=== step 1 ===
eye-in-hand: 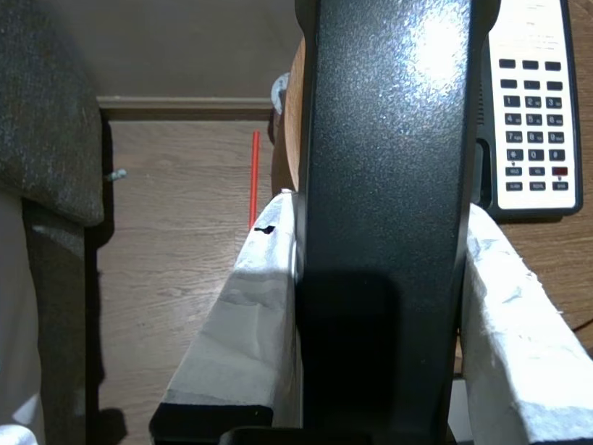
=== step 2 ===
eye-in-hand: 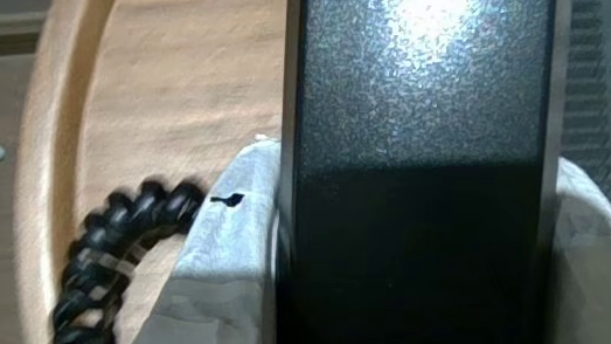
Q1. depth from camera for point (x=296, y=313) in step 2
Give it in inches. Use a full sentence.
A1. The distance between the lens and point (x=296, y=313) in step 2 is 4.1 inches.

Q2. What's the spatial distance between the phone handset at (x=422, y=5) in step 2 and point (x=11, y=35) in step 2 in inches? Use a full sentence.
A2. The direct distance between the phone handset at (x=422, y=5) in step 2 and point (x=11, y=35) in step 2 works out to 32.3 inches.

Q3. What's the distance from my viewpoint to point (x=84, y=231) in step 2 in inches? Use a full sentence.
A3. The z-distance from the camera to point (x=84, y=231) in step 2 is 8.4 inches.

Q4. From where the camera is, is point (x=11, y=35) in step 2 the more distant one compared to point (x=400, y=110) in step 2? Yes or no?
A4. Yes.

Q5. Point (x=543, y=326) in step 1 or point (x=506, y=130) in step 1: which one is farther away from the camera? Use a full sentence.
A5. As for point (x=543, y=326) in step 1 and point (x=506, y=130) in step 1, the farther away is point (x=506, y=130) in step 1.

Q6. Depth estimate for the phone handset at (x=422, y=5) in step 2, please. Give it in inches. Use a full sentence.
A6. The depth of the phone handset at (x=422, y=5) in step 2 is 3.9 inches.

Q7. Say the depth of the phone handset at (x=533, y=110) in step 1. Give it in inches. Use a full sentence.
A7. Looking through the camera, the phone handset at (x=533, y=110) in step 1 is about 15.0 inches away.

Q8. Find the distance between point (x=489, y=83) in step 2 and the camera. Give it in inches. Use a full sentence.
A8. In camera coordinates, point (x=489, y=83) in step 2 has a depth of 3.9 inches.

